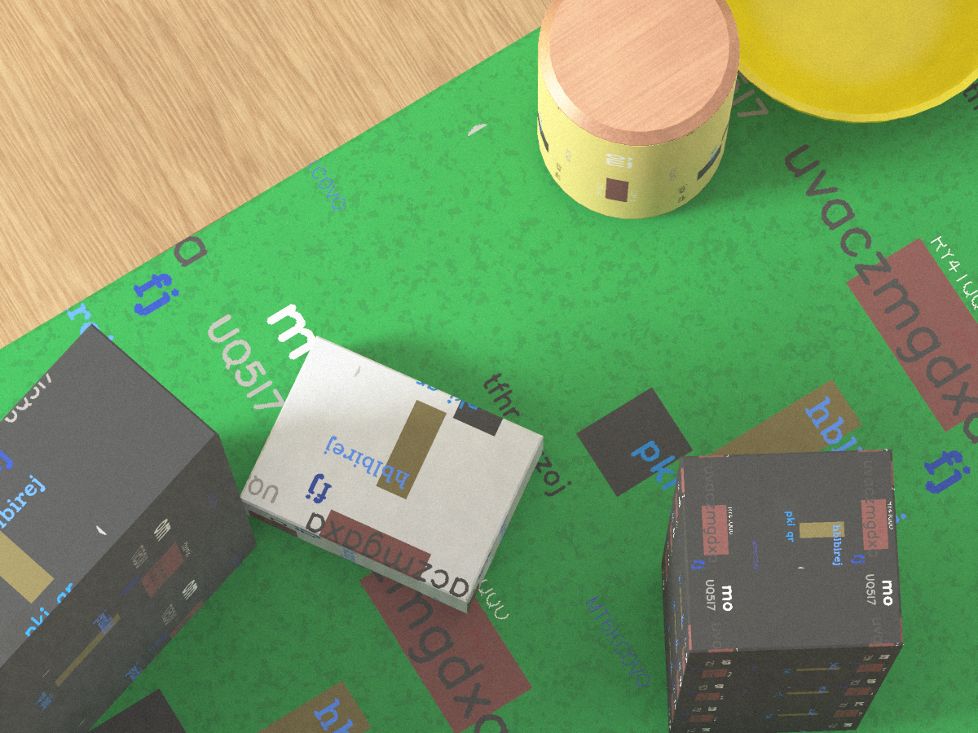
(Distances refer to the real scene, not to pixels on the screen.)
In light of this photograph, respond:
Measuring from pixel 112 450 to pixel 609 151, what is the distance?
24.2 cm

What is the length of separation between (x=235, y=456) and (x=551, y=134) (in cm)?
17.5

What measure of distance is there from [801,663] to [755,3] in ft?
1.080

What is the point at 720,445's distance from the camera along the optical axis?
1559mm

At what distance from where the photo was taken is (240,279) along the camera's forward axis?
5.171 feet

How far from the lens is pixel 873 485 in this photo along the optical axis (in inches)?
53.25

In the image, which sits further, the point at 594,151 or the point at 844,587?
the point at 594,151

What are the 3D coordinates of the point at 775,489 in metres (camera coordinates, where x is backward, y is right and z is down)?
(-1.352, 0.096, 0.041)

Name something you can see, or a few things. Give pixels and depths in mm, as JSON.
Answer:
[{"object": "box", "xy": [391, 474], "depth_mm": 1530}]

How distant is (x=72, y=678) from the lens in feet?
4.736

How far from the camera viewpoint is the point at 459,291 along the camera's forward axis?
1.574 m

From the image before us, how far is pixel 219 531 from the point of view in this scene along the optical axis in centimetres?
147.3

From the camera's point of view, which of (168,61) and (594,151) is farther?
(168,61)

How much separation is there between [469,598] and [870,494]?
22.3 cm

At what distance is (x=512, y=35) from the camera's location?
2373 mm

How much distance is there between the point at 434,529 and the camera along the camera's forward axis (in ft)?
5.003

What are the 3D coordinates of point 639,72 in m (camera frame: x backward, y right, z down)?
(-1.479, 0.055, -0.107)
